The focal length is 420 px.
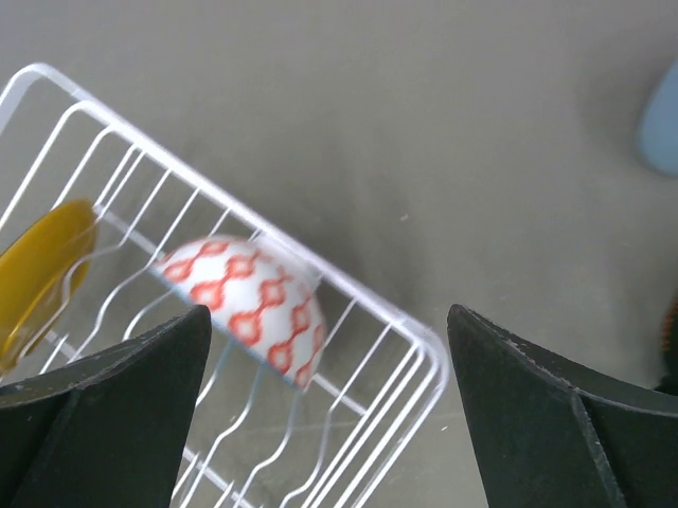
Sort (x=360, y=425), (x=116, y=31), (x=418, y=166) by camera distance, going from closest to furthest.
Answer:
(x=360, y=425) → (x=418, y=166) → (x=116, y=31)

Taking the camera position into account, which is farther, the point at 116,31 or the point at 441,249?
the point at 116,31

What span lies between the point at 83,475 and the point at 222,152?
320 mm

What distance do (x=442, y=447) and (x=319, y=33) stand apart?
13.51 inches

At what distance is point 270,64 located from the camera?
36.2cm

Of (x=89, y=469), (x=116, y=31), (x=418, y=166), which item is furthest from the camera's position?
(x=116, y=31)

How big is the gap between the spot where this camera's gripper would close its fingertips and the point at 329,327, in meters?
0.171

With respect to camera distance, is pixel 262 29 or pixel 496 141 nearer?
pixel 496 141

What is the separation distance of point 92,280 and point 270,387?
0.645 feet

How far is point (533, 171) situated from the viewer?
297 mm

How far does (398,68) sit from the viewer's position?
332 mm

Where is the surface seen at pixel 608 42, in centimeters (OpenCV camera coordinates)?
(19.5, -15.5, 29.6)

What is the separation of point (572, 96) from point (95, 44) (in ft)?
1.450

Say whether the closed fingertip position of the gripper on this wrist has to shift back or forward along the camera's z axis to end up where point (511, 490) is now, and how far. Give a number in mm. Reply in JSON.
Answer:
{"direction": "back", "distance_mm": 53}

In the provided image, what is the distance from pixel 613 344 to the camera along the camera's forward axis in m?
0.269

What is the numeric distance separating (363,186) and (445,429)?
187mm

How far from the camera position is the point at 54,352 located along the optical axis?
14.64 inches

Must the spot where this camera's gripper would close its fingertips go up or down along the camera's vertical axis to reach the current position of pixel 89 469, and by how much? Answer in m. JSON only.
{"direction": "down", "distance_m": 0.019}

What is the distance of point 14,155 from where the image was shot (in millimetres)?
420

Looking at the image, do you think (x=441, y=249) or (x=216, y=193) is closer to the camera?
(x=441, y=249)

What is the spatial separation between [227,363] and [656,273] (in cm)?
31.4

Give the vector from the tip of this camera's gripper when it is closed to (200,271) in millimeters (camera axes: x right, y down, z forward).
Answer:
(-66, -13, 59)

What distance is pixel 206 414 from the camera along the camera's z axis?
1.085 ft

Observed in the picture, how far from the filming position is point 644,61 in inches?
11.37

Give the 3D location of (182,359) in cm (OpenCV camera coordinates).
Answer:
(-4.5, 2.9, 11.9)

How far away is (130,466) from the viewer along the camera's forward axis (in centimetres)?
9.0

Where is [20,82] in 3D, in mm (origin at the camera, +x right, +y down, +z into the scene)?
(-335, -185, 432)
